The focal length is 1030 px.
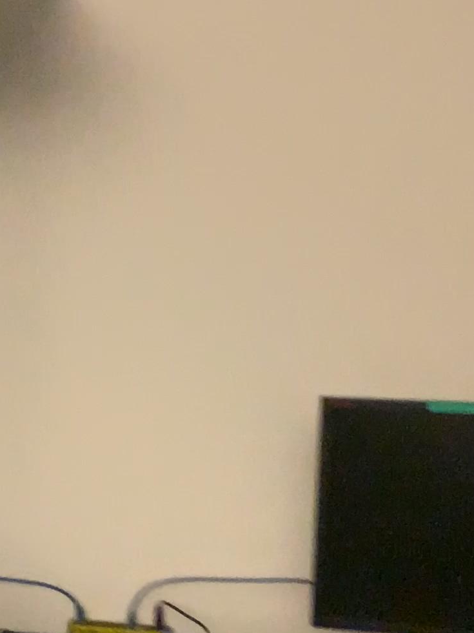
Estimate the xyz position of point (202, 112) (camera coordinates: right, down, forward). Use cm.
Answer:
(-6, -34, 177)

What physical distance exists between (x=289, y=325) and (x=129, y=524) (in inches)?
18.7

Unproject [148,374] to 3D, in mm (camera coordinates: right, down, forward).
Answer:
(-158, 104, 1841)

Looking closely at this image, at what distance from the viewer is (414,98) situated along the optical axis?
1738mm

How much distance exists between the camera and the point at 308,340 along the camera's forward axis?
181 cm

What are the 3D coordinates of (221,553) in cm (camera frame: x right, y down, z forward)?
(-3, 44, 187)

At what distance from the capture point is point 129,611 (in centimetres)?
190

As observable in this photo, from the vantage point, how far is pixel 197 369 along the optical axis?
6.01ft

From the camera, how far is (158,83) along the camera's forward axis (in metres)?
1.77

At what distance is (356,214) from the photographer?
5.81 ft

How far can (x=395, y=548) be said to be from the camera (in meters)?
1.57

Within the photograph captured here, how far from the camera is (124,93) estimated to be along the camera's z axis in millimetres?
1772

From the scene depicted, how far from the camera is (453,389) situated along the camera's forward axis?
1.80 metres
